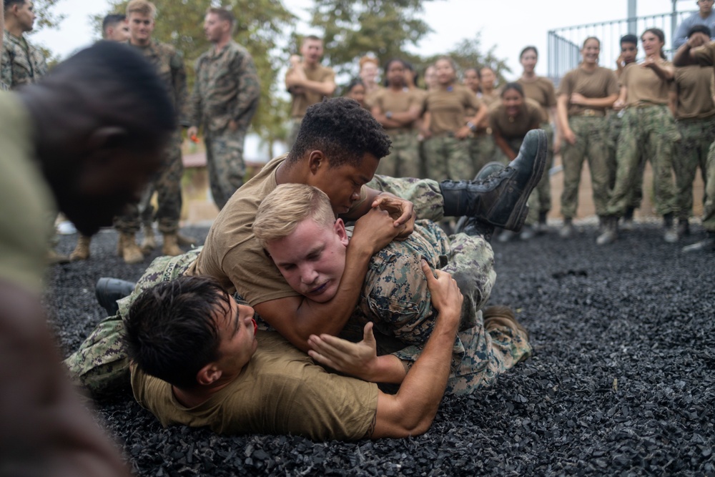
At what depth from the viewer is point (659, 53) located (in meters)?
8.01

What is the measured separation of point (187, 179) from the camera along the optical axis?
70.0 ft

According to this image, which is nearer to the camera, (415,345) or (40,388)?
(40,388)

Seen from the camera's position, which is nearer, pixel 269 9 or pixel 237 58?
pixel 237 58

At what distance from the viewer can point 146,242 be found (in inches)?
302

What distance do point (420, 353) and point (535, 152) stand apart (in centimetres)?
167

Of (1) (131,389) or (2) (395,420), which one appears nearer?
(2) (395,420)

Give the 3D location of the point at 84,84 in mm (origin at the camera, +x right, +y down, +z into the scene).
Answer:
(-582, -328, 1314)

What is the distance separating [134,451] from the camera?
7.63 ft

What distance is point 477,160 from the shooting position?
959cm

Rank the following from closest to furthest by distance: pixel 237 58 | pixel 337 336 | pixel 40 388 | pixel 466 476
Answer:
pixel 40 388 < pixel 466 476 < pixel 337 336 < pixel 237 58

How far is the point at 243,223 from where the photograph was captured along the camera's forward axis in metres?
2.64

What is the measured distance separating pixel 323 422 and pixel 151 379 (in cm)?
82

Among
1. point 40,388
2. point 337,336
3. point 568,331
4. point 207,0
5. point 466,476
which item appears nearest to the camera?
point 40,388

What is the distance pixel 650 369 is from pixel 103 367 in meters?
2.66

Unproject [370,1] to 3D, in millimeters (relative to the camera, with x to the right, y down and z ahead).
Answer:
(505, -9571, 24828)

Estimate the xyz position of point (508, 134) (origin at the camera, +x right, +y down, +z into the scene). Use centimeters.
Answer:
(208, -143, 848)

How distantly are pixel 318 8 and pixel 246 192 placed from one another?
23.0 metres

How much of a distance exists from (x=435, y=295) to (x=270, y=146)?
23.0 m

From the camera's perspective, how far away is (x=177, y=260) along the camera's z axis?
322 cm

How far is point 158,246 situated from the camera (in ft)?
27.0

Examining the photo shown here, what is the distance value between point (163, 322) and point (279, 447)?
2.05 feet

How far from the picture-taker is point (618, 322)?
4.03 meters
